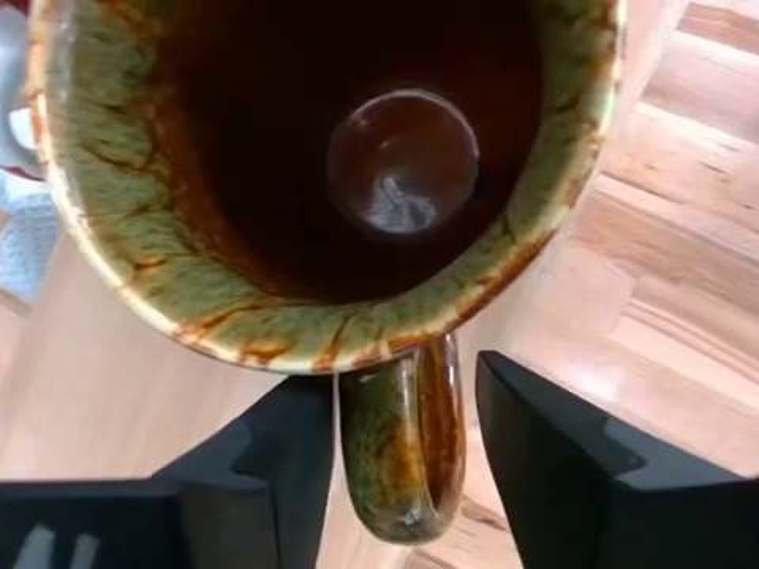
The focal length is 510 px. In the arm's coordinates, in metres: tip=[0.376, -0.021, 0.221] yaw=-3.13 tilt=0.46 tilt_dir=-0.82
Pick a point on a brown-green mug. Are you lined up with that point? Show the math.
Brown-green mug: pixel (321, 158)
Spot straight below the gripper: (414, 372)
Offset right in the picture ≈ -0.032 m
Offset up in the picture ≈ 0.052 m
Picture right, in the arm's axes = (cos(yaw), sin(yaw)) = (cos(-3.13), sin(-3.13)) = (-1.000, -0.012)
Picture up, in the arm's axes = (-sin(yaw), cos(yaw)) = (0.012, -1.000)
Move = offset right × picture right + offset up × picture up = -0.032 × (-1.000, -0.012) + 0.052 × (0.012, -1.000) = (0.033, -0.052) m
New position = tip + move = (0.376, -0.021) + (0.033, -0.052) = (0.409, -0.073) m
Distance to move = √(0.033² + (-0.052)²) = 0.062 m
Lined up (within 0.02 m)? 0.062 ≥ 0.02, so no
